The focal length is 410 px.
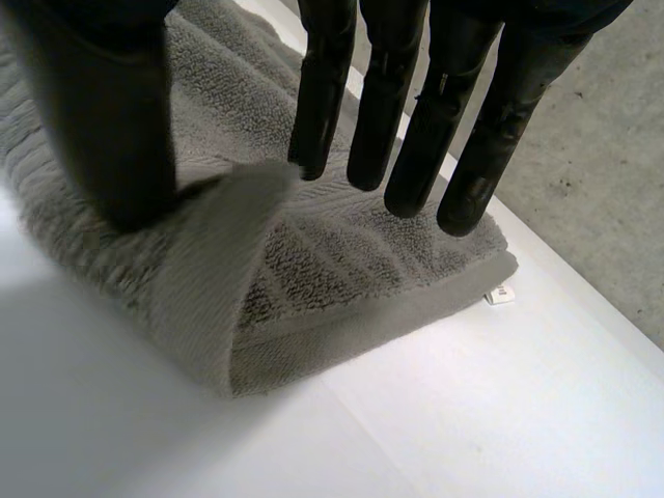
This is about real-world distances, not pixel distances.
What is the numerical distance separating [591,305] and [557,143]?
0.743 feet

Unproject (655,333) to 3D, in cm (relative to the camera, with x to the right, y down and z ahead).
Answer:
(44.3, 11.9, 54.8)

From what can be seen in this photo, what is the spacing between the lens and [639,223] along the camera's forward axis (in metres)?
0.531

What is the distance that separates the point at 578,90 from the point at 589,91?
0.044 feet

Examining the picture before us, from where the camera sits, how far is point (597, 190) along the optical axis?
1.795ft

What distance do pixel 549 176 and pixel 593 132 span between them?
0.249 feet

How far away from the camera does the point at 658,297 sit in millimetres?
538

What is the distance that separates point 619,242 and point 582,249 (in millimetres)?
44

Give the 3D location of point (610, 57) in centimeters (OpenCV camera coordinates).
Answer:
(35.7, -23.8, 51.2)

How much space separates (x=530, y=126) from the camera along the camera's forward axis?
571 mm

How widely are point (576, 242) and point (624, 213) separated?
2.65 inches

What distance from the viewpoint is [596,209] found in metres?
0.552

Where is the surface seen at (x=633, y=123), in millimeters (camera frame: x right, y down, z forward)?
(388, -155, 514)

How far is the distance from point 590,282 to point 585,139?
7.84 inches

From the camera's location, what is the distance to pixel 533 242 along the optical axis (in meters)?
0.548

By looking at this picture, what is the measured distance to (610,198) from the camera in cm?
54.2

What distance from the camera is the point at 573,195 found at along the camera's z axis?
56.2cm

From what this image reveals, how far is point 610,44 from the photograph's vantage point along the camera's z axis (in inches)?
20.04
